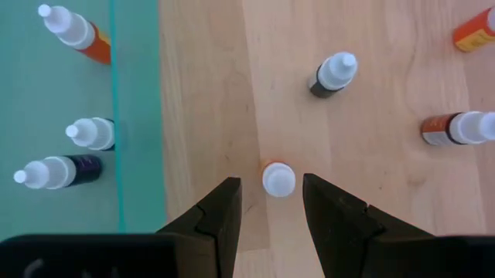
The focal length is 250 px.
If you numbered the white-capped bottle located at [90, 132] and the cap located at [279, 176] from right to left, which would get number 1: the cap located at [279, 176] or the white-capped bottle located at [90, 132]?
Answer: the cap
To push the cap located at [279, 176] closer to the white-capped bottle located at [90, 132], which way in the camera image should the gripper shove it, left or right?
Answer: left
Suppose someone nudged the orange bottle located at [475, 33] closer to the gripper. In the camera's view, would it shift right or left?
Answer: left
